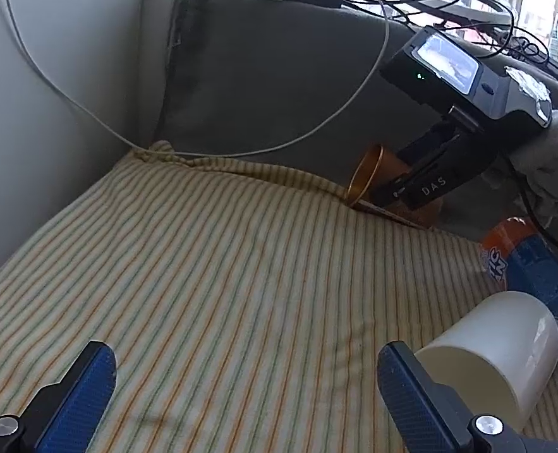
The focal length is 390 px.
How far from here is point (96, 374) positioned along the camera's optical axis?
0.093 meters

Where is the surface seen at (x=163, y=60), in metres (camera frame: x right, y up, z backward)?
(-0.133, 0.196, -0.415)

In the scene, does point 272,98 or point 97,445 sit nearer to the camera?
point 97,445

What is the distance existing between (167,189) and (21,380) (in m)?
0.225

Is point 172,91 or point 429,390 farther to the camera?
point 172,91

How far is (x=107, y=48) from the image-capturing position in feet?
1.167

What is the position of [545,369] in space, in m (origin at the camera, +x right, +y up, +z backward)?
(0.146, -0.074, -0.163)

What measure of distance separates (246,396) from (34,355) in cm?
12.2

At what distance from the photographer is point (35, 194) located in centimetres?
30.1

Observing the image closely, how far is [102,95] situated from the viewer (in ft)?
1.222

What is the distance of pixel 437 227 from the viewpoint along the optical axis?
0.420 meters

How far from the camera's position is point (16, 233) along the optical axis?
0.927ft

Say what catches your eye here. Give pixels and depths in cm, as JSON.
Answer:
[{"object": "white cup", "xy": [495, 359], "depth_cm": 14.4}, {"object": "striped cushion", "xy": [191, 327], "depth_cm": 22.3}]

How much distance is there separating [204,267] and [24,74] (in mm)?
218

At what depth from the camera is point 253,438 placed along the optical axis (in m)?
0.169

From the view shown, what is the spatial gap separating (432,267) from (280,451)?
0.221 meters

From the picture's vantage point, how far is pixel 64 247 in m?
0.259

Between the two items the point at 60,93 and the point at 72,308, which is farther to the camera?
the point at 60,93
